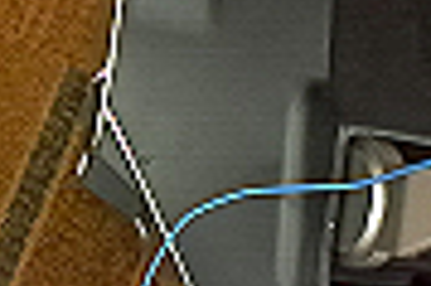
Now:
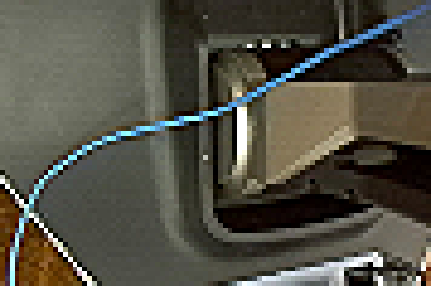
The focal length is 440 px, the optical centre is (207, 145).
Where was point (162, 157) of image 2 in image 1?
[289, 218]
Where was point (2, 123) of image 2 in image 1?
[165, 164]
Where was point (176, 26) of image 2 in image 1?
[319, 110]
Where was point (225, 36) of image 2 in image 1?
[354, 125]
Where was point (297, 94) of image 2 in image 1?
out of view
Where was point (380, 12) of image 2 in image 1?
out of view
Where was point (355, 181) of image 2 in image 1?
out of view
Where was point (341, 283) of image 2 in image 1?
out of view
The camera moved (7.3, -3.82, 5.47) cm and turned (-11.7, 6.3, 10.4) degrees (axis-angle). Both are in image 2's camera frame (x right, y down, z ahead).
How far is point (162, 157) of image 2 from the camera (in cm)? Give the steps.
In image 1: (289, 218)
Lens distortion: small
With the camera's turn undone = (289, 218) rotated by (11.7, -6.3, -10.4) degrees = (243, 116)
Shift in x = 243 - 162 = 81 px
Pixels from centre = 243 - 207 = 36 px
Depth = (focal length * move right - pixels from centre * move ahead) / shift = (440 * 7.3 - 36 * 5.47) / 81 = (3212 - 196.92) / 81 = 3015.08 / 81 = 37.2 cm
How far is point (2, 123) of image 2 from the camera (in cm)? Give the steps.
In image 1: (165, 164)
Lens distortion: small
With the camera's turn undone = (165, 164) rotated by (11.7, -6.3, -10.4) degrees = (111, 86)
Shift in x = 111 - 2 = 109 px
Pixels from centre = 111 - 207 = -96 px
Depth = (focal length * move right - pixels from centre * move ahead) / shift = (440 * 7.3 - (-96) * 5.47) / 109 = (3212 - (-525.12)) / 109 = 3737.12 / 109 = 34.3 cm
